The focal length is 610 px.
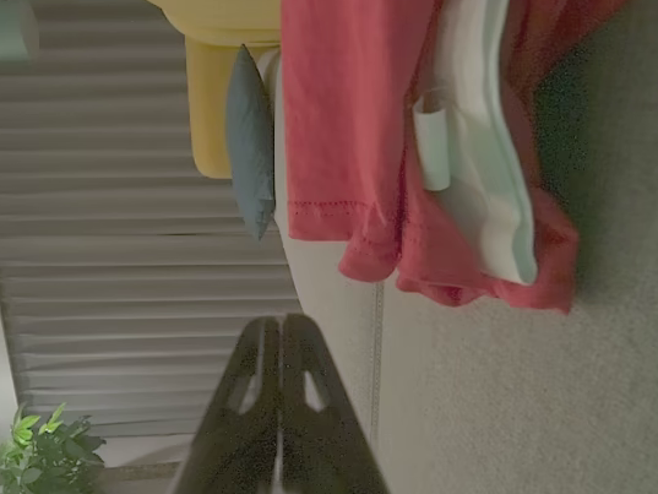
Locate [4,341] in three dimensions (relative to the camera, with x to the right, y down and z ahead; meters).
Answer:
(-2.225, 0.644, 3.920)

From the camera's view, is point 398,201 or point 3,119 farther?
point 3,119

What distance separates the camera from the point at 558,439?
20.8cm

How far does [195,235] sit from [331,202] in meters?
3.792

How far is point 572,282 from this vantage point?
0.640 ft

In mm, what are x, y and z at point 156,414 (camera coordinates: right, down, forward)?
(-1271, 1236, 4278)

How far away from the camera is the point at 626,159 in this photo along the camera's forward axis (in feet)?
0.574

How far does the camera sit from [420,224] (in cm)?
18.9

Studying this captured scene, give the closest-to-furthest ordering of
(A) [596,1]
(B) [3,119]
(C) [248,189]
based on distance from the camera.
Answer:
(A) [596,1] → (C) [248,189] → (B) [3,119]

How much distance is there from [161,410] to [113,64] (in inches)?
94.08

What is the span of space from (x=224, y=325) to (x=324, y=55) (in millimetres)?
3982

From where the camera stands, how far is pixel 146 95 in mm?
3657

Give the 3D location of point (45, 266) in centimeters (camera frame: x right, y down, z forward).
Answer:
(-187.8, 12.8, 385.4)

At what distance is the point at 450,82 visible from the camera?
0.177 metres

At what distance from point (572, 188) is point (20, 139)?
401.1 centimetres

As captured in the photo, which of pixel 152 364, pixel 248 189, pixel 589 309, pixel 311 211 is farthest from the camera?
pixel 152 364

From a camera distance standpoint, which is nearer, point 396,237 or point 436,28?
point 436,28

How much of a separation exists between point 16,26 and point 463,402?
3348mm

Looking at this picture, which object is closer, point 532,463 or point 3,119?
point 532,463

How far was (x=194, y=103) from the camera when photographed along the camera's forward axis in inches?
114.49

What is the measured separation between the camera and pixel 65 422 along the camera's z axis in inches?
144.08

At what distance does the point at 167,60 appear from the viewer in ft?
11.893

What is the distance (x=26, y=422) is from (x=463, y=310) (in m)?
3.980
